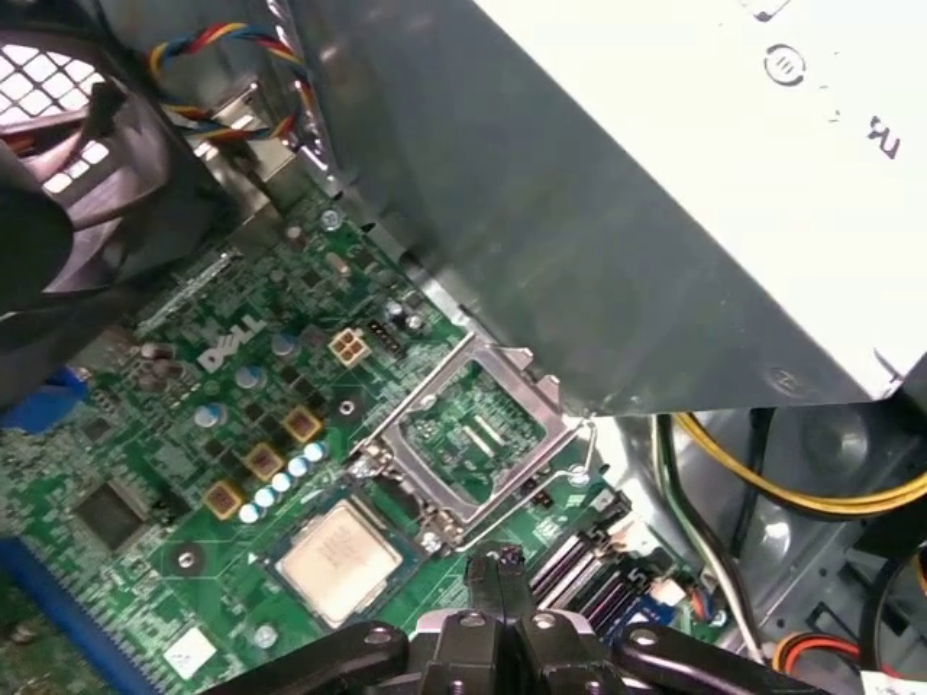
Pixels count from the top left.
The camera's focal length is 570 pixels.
[request] the cpu broader than 20 mm
Format: JSON
[reply] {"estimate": true}
